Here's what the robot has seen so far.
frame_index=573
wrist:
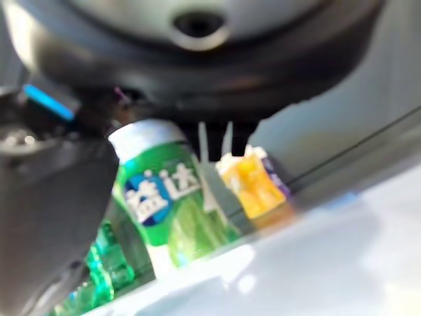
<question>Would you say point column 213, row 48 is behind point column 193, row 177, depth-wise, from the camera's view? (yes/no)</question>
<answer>No.</answer>
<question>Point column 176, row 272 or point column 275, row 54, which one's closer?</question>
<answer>The nearer one is point column 275, row 54.</answer>
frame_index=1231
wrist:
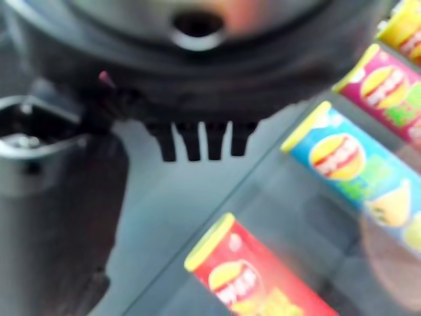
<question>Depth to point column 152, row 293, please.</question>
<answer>29.7 cm.</answer>
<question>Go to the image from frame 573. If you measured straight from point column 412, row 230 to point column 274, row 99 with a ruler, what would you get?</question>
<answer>About 5.4 cm, straight-line.</answer>
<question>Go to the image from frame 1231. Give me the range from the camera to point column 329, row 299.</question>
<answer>Roughly 29.6 cm from the viewpoint.</answer>
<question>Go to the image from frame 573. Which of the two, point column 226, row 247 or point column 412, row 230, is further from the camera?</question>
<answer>Point column 226, row 247 lies farther out.</answer>
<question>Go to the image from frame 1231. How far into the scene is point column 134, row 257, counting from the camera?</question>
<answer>Close to 31.4 cm.</answer>
